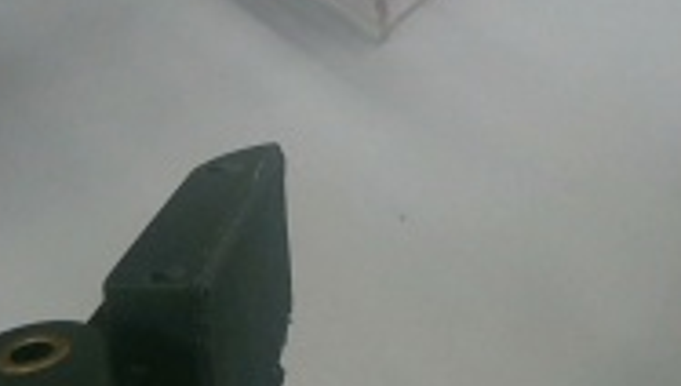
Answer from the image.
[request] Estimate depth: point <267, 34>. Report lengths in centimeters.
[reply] about 27.0 cm
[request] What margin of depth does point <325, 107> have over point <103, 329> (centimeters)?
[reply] about 16.9 cm
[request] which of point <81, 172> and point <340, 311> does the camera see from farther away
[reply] point <81, 172>
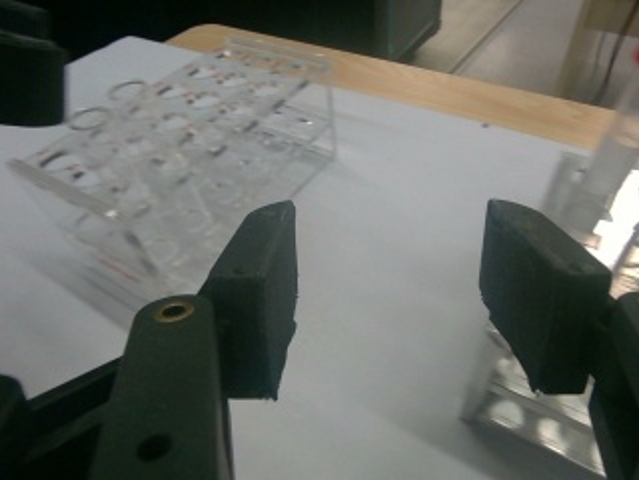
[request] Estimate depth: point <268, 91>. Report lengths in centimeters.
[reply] about 24.7 cm
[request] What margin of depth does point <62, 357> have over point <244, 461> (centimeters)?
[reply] about 4.4 cm
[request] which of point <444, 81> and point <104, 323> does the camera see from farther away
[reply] point <444, 81>
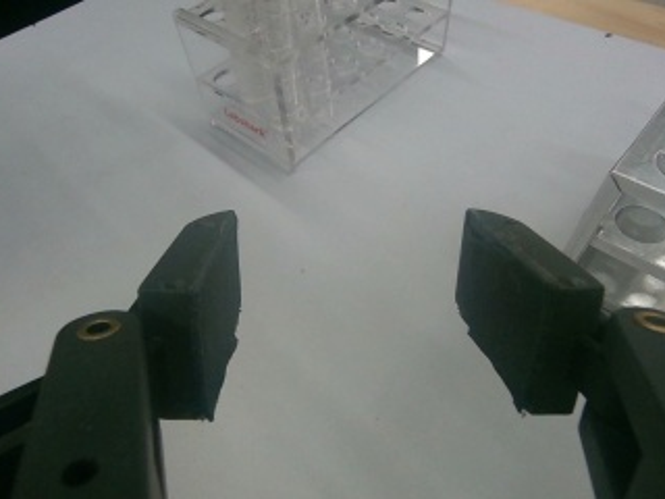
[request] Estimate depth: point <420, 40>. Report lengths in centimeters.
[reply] about 32.5 cm
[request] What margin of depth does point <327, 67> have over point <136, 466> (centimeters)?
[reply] about 19.1 cm
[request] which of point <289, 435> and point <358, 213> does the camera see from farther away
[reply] point <358, 213>
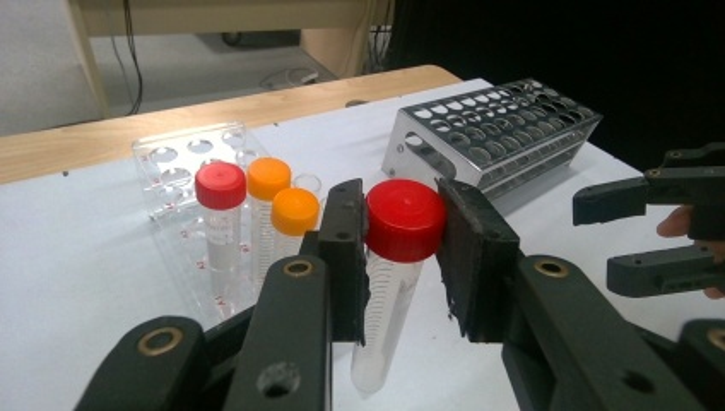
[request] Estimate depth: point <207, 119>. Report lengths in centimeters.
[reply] about 44.0 cm
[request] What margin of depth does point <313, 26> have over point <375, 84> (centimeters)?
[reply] about 111.4 cm
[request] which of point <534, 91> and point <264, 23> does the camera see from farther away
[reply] point <264, 23>
